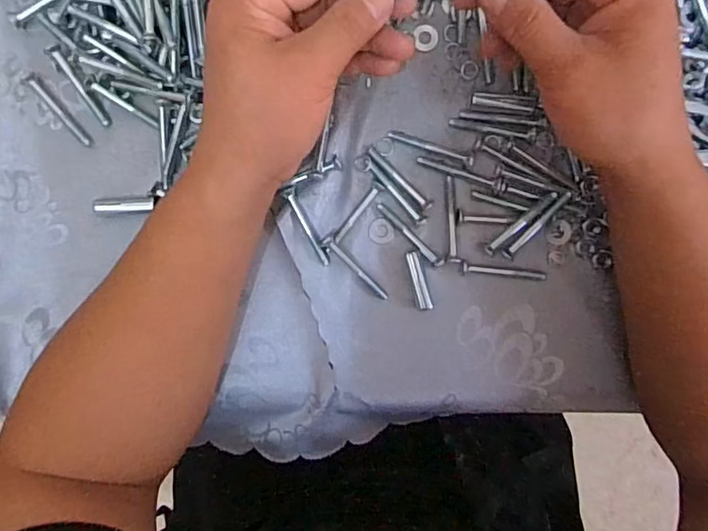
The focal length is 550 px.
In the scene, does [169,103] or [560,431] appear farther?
[560,431]

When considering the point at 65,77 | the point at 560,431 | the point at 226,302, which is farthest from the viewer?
the point at 560,431

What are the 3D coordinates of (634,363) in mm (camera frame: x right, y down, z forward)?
(178, 62, 349)

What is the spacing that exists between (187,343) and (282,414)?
104 mm

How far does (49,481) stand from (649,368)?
349 mm

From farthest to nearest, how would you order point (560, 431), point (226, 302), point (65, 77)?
point (560, 431)
point (65, 77)
point (226, 302)

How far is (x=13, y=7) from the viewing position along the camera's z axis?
34.9 centimetres

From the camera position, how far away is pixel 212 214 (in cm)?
27.9

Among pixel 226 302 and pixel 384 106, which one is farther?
pixel 384 106

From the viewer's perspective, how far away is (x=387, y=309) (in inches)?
14.35

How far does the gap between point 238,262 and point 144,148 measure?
11.4 centimetres

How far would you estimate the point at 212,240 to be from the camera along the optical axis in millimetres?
290

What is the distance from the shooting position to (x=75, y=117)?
35.6cm

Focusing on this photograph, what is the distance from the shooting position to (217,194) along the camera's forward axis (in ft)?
0.899

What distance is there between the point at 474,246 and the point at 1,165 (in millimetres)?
310

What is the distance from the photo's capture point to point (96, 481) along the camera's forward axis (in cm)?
29.9

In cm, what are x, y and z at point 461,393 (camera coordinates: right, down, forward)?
(7.2, 8.6, 37.0)

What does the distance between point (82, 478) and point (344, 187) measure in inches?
8.86

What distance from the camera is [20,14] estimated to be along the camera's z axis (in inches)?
13.69

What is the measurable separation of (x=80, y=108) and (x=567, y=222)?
32.5 cm

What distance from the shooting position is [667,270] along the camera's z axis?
306mm

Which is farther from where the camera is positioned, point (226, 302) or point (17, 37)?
point (17, 37)

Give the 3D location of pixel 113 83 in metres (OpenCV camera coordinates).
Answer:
(-0.152, -0.115, 0.347)
